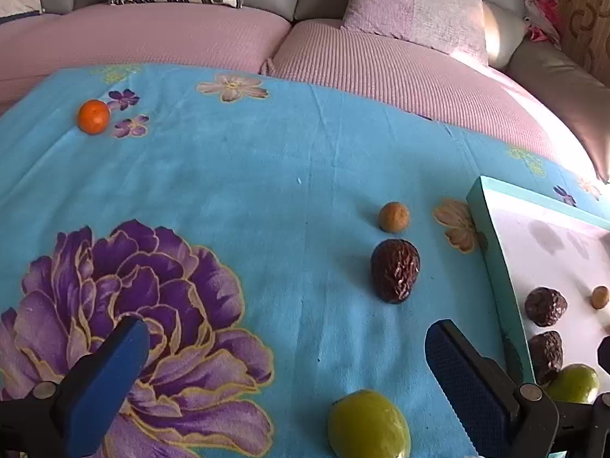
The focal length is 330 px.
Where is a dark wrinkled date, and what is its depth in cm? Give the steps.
Position in the image: (394, 264)
Edge pixels: (395, 239), (395, 303)
Size in the image = 303 − 239 = 64 px
True size ≈ 4.3 cm
Distance from the camera = focal length × true size ÷ size in the image = 330 × 4.3 ÷ 64 = 22.2 cm
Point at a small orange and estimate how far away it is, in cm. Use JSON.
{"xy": [93, 117], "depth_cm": 28.4}
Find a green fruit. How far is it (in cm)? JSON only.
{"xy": [367, 431], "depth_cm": 13.2}
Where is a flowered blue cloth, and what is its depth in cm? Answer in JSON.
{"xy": [220, 212], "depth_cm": 24.9}
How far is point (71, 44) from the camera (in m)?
0.492
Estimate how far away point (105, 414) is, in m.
0.068
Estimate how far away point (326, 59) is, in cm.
52.3
